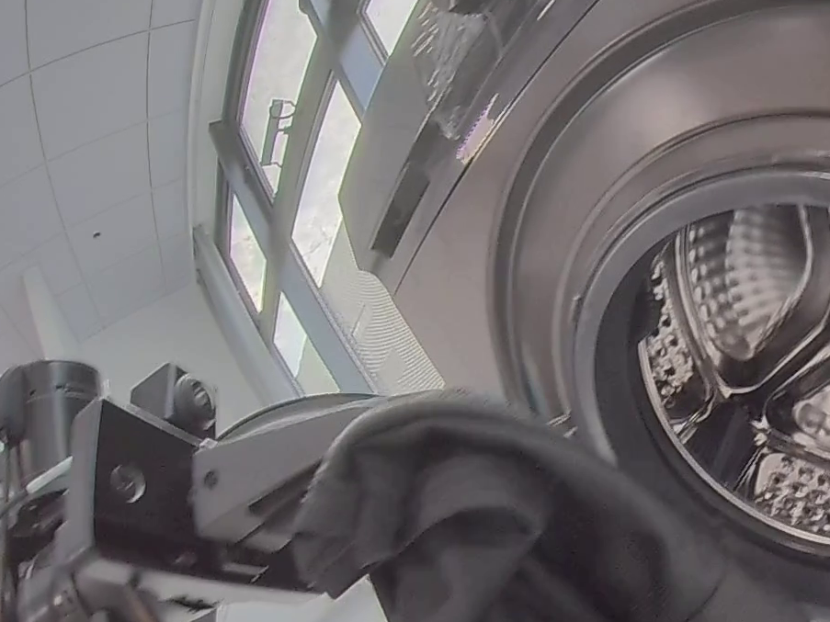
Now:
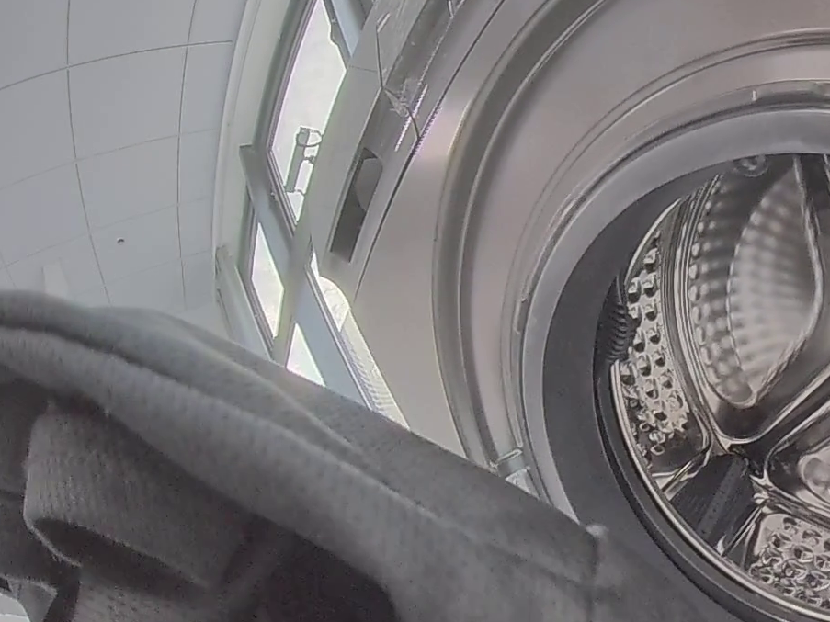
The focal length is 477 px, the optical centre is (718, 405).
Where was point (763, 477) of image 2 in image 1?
[762, 421]
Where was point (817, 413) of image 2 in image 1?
[809, 365]
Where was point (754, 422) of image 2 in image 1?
[752, 373]
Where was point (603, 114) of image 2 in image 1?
[642, 155]
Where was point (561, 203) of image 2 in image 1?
[607, 223]
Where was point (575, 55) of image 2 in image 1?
[616, 105]
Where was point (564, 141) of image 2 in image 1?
[608, 173]
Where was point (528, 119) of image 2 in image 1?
[573, 152]
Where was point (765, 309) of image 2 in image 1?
[761, 273]
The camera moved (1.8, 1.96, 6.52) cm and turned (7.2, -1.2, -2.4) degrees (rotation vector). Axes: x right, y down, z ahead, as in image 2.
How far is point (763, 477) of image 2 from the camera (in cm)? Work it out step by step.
Match in image 1: (762, 421)
Lens distortion: small
Without the rotation = (762, 421) rotated by (-7.2, 1.2, 2.4) degrees = (771, 484)
Shift in x = 771 - 763 = 8 px, too small to triangulate
Depth by eye ≈ 58.5 cm
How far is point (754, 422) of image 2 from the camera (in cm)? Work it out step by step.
Match in image 1: (752, 373)
Lens distortion: small
Without the rotation = (752, 373) rotated by (-7.2, 1.2, 2.4) degrees = (762, 435)
Shift in y = 435 - 422 = 13 px
Pixels from centre = 435 - 405 = 30 px
Depth = (focal length × move down - pixels from centre × move ahead) / shift = (477 × 1.96 - 30 × 6.52) / 13 = (934.92 - 195.6) / 13 = 739.32 / 13 = 56.9 cm
